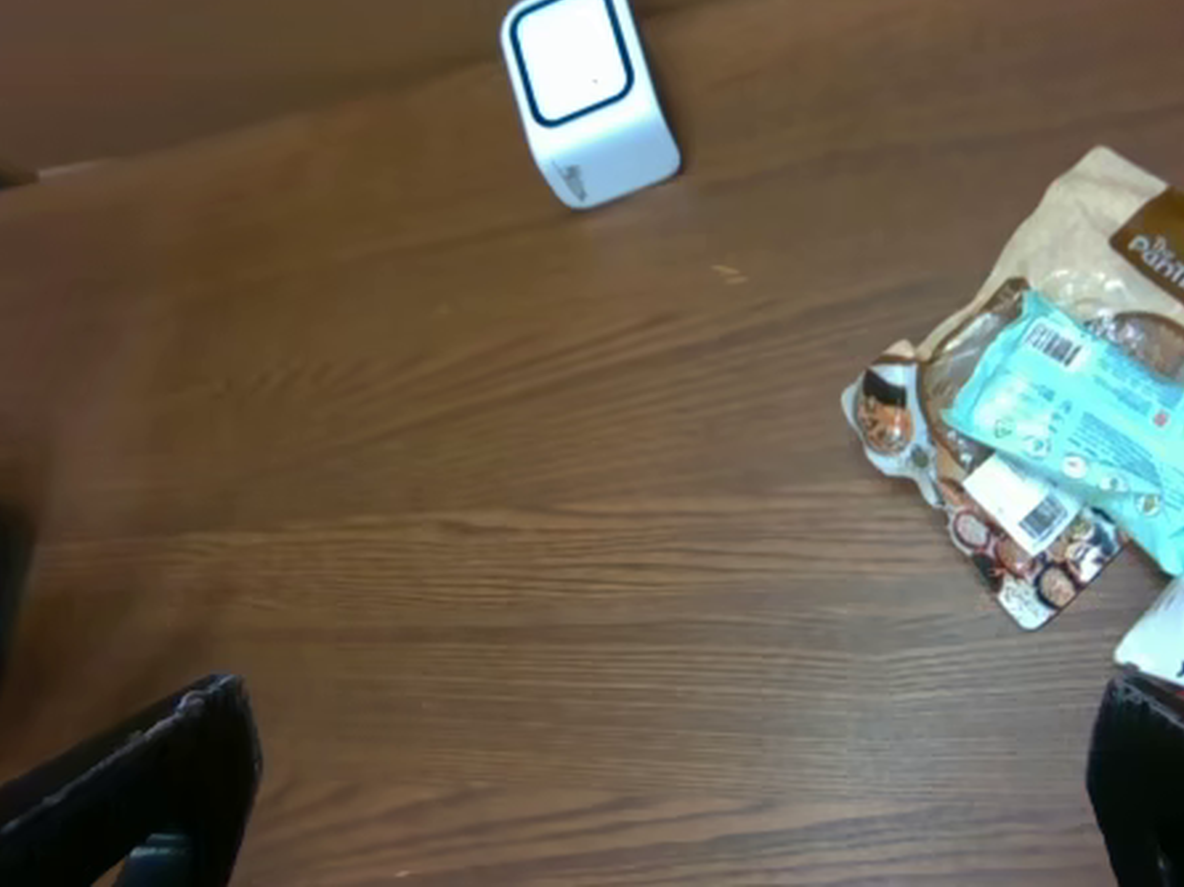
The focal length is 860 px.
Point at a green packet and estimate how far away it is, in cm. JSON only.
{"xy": [1150, 450], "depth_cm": 40.0}
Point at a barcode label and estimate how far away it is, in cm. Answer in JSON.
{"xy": [1044, 338], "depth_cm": 41.5}
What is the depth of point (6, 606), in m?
0.654
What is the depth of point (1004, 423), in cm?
41.3
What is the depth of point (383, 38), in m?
0.690
